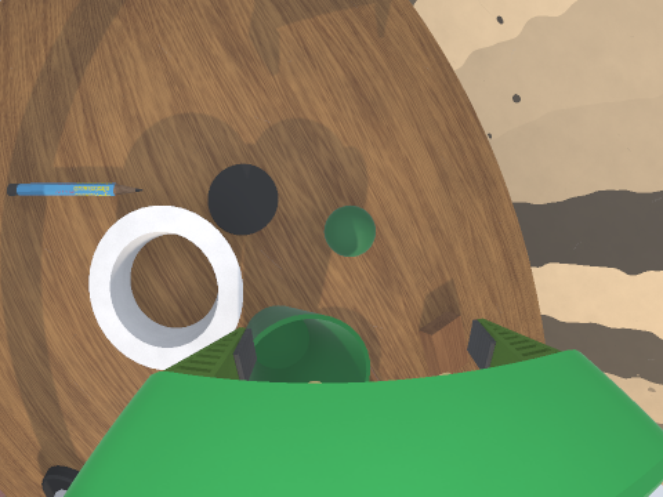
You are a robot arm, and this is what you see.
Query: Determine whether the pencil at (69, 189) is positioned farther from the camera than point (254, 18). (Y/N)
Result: N
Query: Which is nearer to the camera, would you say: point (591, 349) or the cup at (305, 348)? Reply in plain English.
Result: The cup at (305, 348) is nearer the lens.
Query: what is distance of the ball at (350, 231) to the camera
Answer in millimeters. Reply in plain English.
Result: About 218 mm from the camera.
